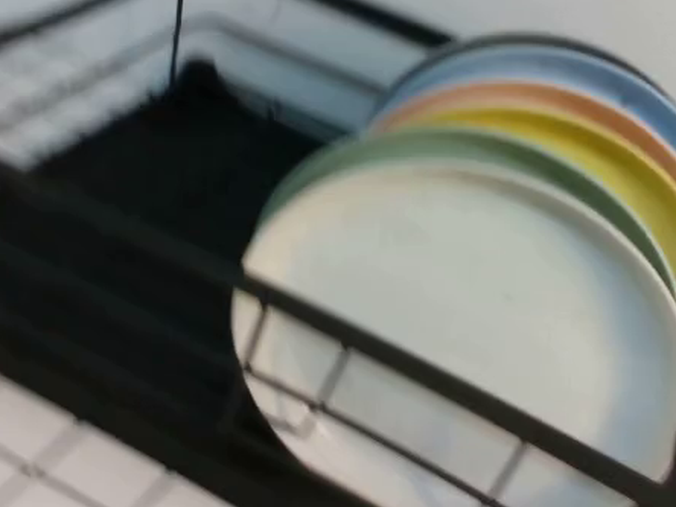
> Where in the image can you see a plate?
x=468, y=340
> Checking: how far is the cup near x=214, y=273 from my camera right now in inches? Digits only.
not visible
